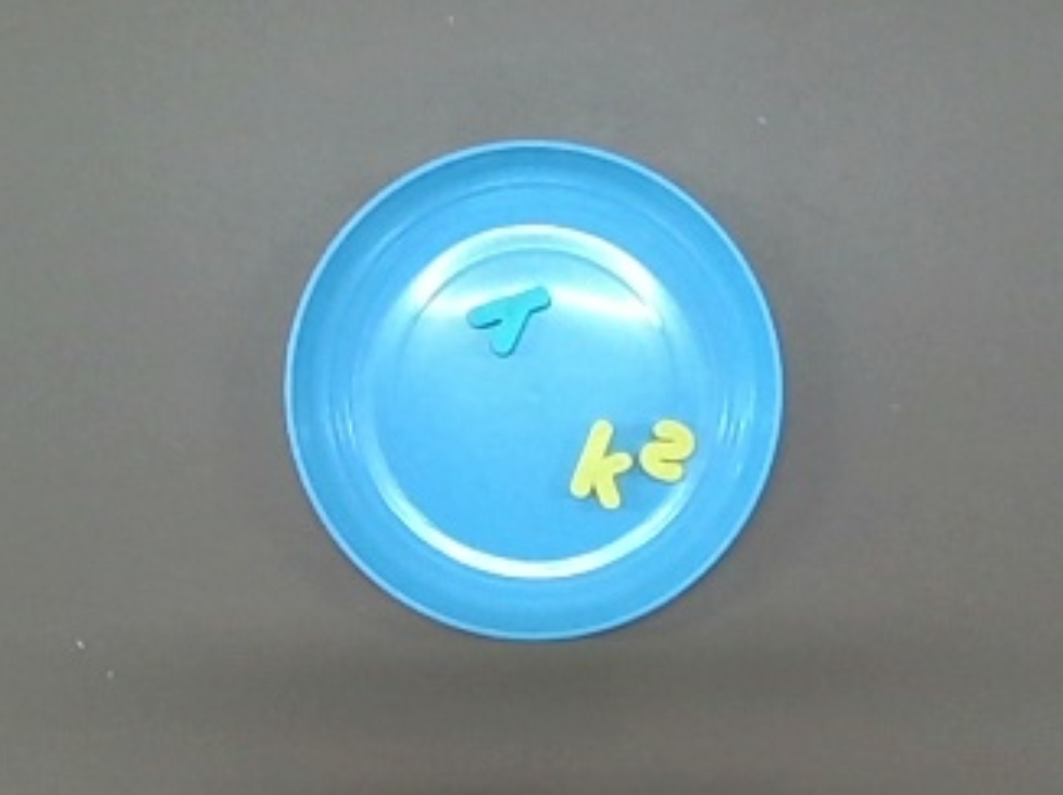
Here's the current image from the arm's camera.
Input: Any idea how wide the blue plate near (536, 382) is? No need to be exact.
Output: Close to 8 inches.
